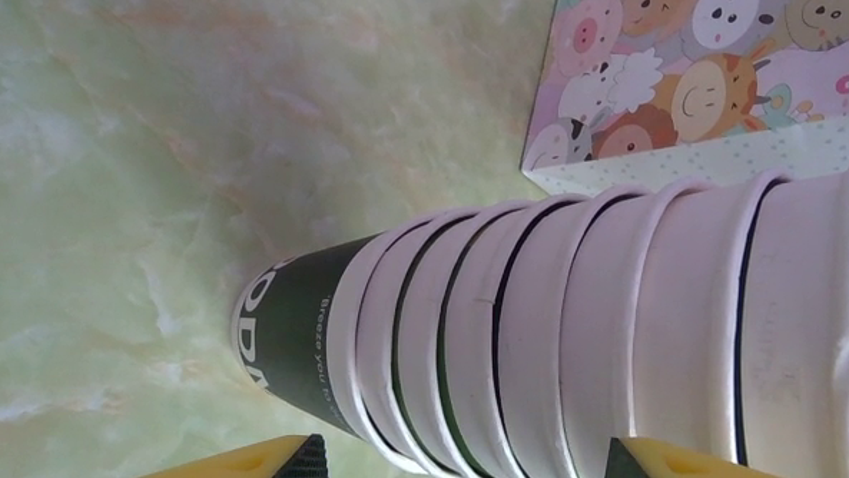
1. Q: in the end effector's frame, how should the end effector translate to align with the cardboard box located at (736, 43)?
You point straight at the cardboard box after moving 15.3 cm to the right and 2.0 cm up.
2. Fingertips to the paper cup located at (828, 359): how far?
The Euclidean distance from the gripper fingertips to the paper cup located at (828, 359) is 5.7 cm.
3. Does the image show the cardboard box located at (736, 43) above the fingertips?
Yes.
